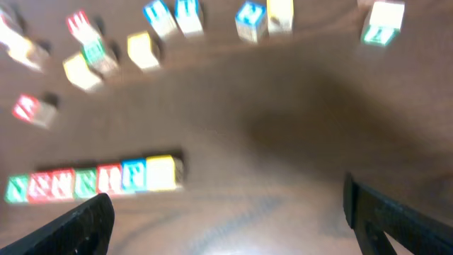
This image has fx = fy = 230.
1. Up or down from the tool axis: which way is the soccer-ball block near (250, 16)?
up
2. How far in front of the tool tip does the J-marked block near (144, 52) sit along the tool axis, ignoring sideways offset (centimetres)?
22.9
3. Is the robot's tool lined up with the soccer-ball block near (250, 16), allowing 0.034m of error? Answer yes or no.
No
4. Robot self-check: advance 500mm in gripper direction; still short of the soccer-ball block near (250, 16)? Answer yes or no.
No
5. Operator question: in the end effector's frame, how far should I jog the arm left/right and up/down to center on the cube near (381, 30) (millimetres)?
right 169 and up 63
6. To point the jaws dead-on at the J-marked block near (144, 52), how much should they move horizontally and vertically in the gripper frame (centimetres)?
left 10.3 and up 3.6
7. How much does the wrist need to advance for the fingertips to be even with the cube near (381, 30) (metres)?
0.197
